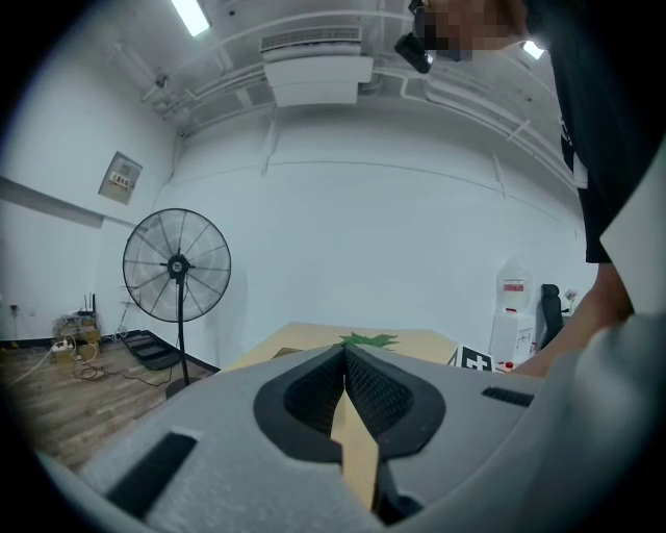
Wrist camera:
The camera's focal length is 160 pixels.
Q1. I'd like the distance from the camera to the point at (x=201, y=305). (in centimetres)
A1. 91.4cm

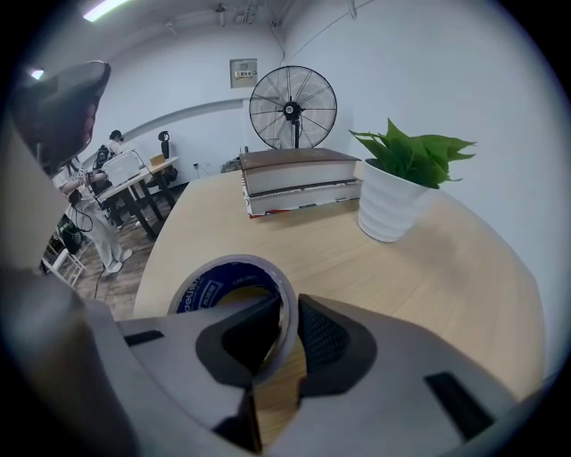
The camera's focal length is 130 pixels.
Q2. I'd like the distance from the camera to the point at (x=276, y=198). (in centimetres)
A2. 21.7cm

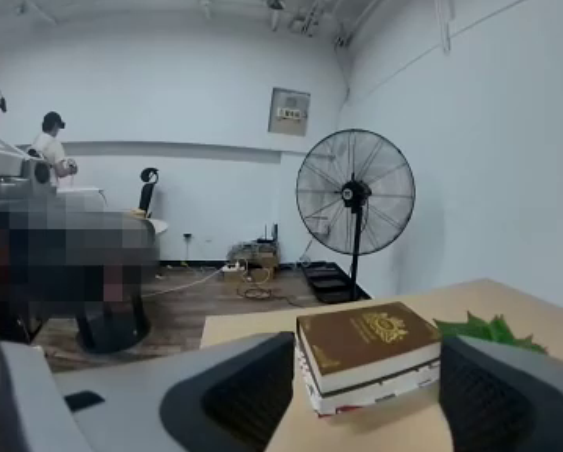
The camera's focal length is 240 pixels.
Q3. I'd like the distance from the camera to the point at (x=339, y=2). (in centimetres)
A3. 182.0cm

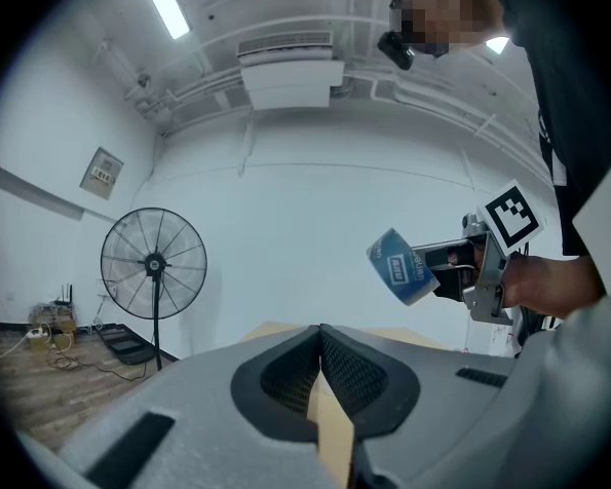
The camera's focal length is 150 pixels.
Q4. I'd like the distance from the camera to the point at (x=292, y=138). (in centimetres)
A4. 148.4cm

